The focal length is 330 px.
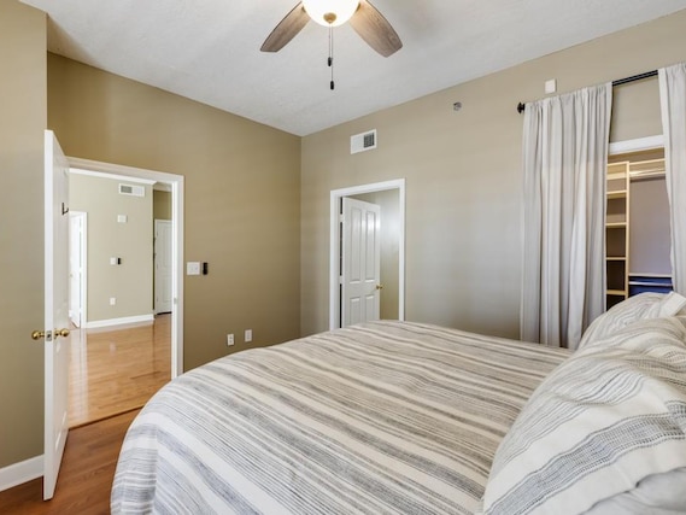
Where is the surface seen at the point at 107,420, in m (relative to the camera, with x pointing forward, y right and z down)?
(2.53, -1.88, 1.30)

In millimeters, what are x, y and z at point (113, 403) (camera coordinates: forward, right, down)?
(2809, -2033, 1293)

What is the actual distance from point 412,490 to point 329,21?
1916 millimetres

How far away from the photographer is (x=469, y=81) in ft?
9.31

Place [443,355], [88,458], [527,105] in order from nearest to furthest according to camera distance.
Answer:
[443,355], [88,458], [527,105]

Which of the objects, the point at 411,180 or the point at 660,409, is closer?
the point at 660,409

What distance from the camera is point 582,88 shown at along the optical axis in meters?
2.34

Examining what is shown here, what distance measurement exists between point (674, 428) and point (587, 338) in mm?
1140

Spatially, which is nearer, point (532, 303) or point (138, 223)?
point (532, 303)

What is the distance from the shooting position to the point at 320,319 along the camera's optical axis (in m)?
4.02

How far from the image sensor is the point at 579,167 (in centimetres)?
231

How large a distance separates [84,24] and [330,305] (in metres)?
3.17

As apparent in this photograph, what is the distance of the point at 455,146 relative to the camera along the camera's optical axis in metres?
2.94

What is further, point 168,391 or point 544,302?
point 544,302

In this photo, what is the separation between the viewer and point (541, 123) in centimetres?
247

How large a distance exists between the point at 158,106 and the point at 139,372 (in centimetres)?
281

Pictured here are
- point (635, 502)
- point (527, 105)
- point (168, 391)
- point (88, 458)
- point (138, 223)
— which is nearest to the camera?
point (635, 502)

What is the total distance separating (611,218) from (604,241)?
7.10 feet

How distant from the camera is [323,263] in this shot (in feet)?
13.1

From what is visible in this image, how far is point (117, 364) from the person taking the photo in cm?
379

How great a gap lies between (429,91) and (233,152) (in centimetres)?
206

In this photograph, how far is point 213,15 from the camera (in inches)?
76.8

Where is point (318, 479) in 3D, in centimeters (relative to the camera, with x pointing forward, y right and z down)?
(77, -6, 52)
